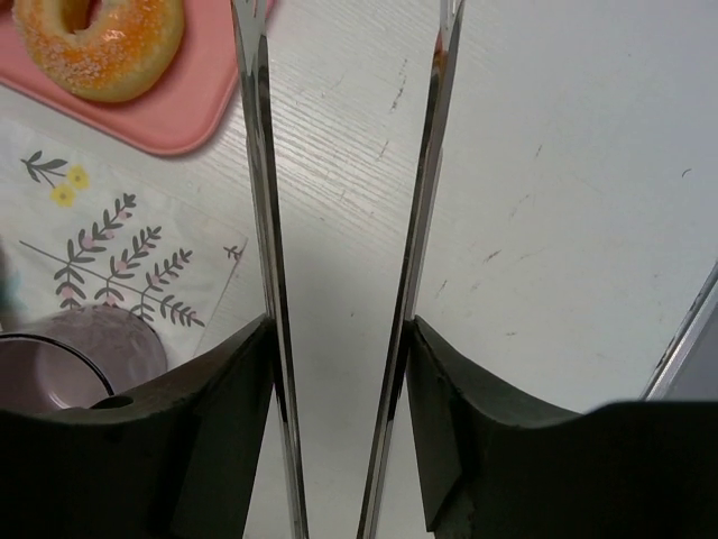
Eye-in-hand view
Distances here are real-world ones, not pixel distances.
line length the spot at (579, 309) to the spot at (698, 135) ... 155 millimeters
the spot at (579, 309) depth value ... 329 millimeters
depth to the spot at (277, 253) ... 295 millimeters
the spot at (669, 332) depth ... 341 millimeters
range offset the spot at (571, 156) behind the spot at (221, 484) ... 222 millimeters
lens-to-spot at (698, 135) distance ... 322 millimeters
Euclidean distance the spot at (669, 332) to the spot at (430, 209) ... 218 millimeters
range the spot at (277, 253) to the spot at (221, 484) ... 215 millimeters
